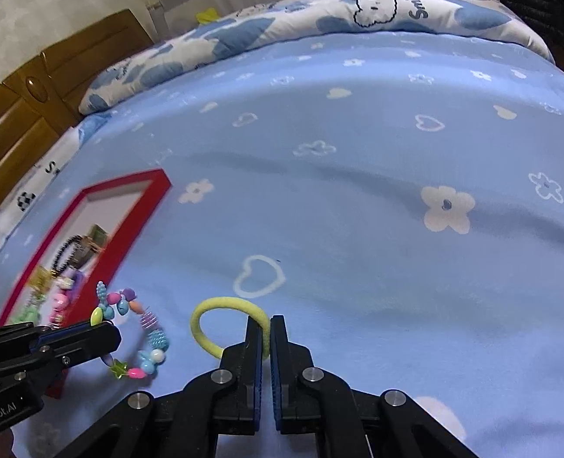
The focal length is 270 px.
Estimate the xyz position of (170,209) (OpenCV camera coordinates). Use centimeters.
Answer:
(-12.3, -2.4, 28.0)

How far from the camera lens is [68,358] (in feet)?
0.310

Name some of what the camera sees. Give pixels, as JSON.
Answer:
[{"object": "yellow hair tie", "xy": [212, 316]}]

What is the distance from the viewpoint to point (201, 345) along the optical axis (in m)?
0.118

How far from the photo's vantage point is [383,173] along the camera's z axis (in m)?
0.220

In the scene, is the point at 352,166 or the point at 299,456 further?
the point at 352,166

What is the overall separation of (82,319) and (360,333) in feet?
0.769

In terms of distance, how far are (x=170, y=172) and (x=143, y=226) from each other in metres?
0.100

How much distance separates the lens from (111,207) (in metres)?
0.332

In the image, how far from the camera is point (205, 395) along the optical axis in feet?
0.207

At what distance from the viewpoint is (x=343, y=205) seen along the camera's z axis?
0.681 ft

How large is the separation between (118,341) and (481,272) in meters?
0.228

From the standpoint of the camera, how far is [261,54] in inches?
26.78

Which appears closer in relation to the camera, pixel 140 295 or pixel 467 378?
pixel 467 378

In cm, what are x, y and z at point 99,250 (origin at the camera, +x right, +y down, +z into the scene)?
(-21.1, 2.1, 26.0)

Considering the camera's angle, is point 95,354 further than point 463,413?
Yes

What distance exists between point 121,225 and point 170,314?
0.406ft

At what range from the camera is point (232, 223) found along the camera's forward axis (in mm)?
232
